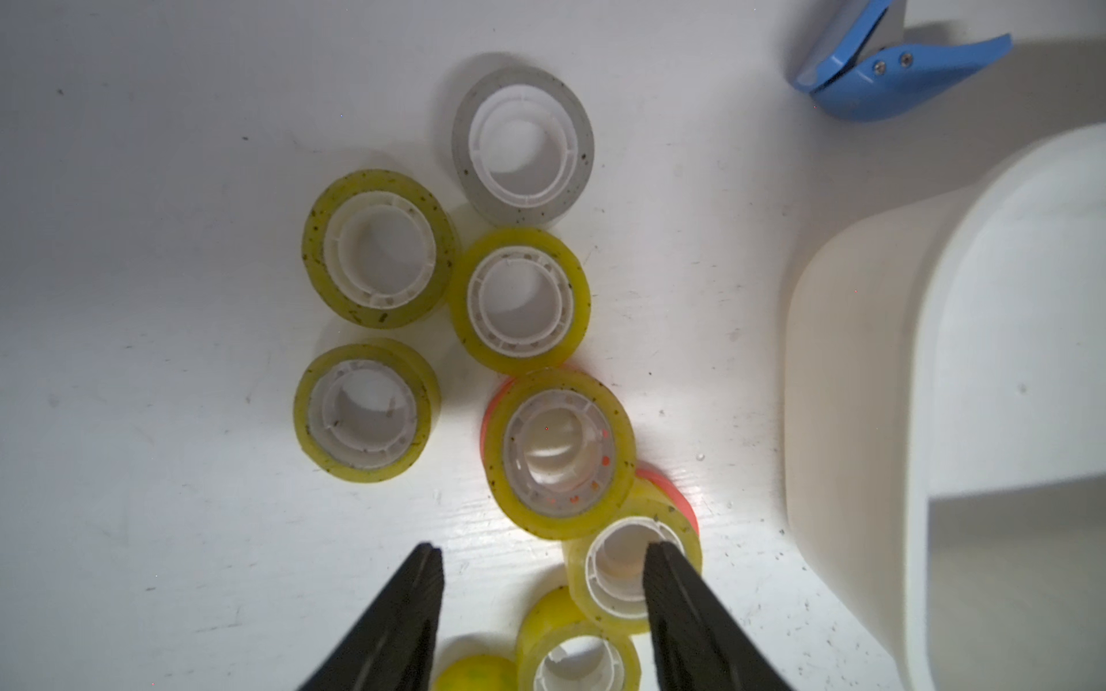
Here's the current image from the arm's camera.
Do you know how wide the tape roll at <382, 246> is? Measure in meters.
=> 0.05
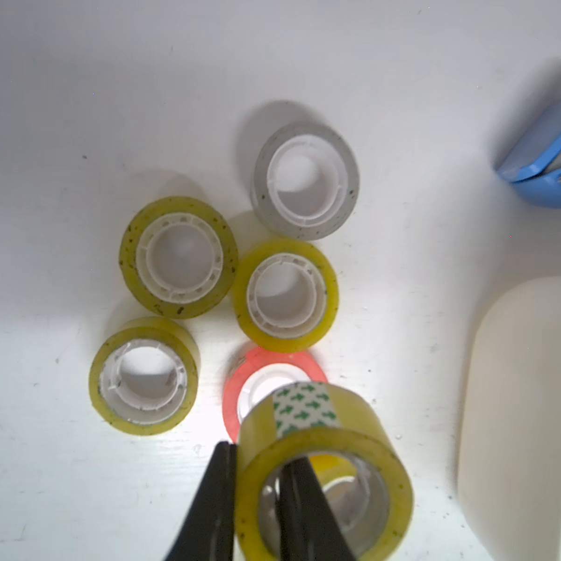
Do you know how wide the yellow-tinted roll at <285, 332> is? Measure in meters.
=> 0.05
